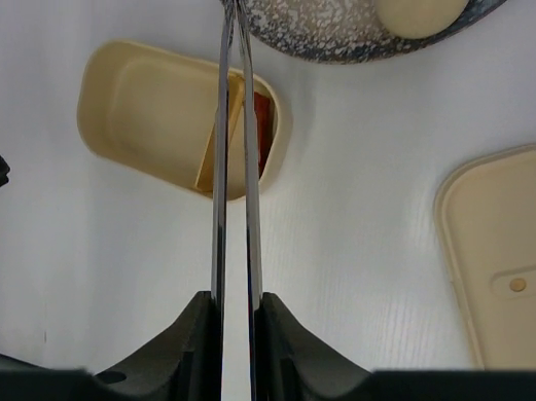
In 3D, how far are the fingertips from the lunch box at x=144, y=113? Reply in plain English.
I estimate 28.8 cm.
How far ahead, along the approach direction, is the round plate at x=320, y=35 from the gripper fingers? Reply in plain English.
About 24.0 cm along the axis.
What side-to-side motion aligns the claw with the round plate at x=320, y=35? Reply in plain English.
It's 6.3 cm to the right.
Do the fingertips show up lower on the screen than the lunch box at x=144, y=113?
Yes.
